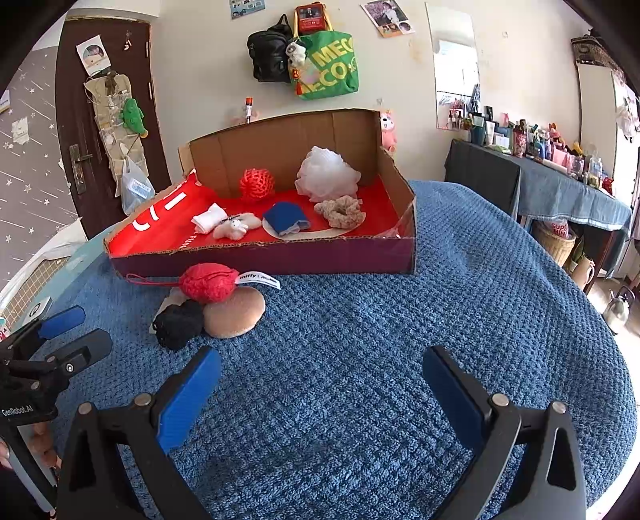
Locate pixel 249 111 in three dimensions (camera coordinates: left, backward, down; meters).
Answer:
(0.384, -1.051, -0.892)

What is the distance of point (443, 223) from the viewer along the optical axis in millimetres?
278

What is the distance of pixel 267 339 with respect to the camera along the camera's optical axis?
0.17 m

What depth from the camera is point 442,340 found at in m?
0.15

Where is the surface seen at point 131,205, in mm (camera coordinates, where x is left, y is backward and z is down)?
(1009, -981, -387)

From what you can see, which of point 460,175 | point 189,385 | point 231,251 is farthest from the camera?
point 460,175

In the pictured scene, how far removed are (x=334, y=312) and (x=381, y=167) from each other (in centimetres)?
25.3

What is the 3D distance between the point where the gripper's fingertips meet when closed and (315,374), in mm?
24

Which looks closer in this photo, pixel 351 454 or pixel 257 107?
pixel 351 454

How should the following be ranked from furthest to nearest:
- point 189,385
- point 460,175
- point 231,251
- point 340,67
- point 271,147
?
1. point 460,175
2. point 340,67
3. point 271,147
4. point 231,251
5. point 189,385

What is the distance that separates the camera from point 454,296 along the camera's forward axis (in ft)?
0.58

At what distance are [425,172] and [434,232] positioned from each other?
4.126 feet

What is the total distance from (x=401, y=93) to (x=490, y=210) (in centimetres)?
114.5

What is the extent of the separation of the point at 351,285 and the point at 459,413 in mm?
143

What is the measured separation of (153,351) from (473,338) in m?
0.24

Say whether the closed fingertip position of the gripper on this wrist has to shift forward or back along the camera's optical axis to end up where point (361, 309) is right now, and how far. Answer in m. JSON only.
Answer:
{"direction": "forward", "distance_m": 0.049}

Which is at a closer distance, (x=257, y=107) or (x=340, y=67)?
(x=340, y=67)

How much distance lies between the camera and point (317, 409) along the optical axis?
121mm

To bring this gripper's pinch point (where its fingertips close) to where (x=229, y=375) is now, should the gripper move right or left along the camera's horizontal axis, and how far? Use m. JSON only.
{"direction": "left", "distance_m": 0.060}

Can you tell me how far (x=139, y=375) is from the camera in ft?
0.46

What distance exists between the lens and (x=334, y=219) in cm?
27.3

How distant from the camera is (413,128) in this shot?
1118 millimetres

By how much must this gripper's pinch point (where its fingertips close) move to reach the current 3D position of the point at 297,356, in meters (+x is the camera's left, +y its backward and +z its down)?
(0.016, -0.024, 0.014)

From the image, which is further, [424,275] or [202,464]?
[424,275]

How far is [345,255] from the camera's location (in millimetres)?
194

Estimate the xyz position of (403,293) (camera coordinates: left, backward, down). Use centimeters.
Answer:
(-6.6, -18.8, 1.2)

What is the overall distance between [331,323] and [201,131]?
5.234 feet
